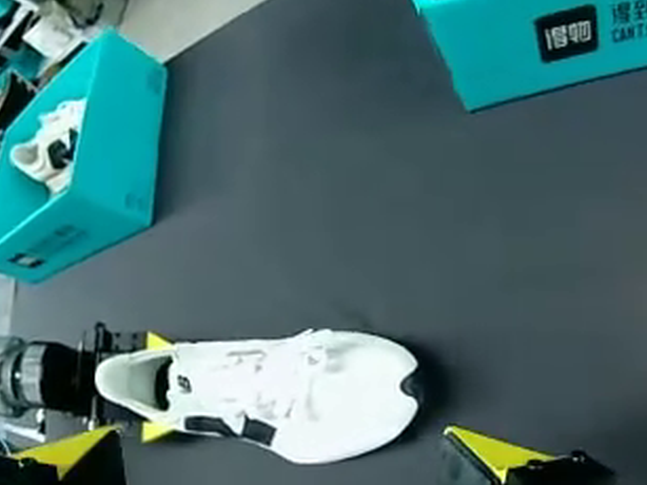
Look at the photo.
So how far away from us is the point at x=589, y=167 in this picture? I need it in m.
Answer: approximately 0.323m
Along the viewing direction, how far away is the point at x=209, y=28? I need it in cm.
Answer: approximately 212.1cm
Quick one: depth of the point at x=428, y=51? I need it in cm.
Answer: approximately 43.4cm
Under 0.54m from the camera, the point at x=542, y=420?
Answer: yes
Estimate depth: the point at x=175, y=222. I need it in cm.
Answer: approximately 54.7cm
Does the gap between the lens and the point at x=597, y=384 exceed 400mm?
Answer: no
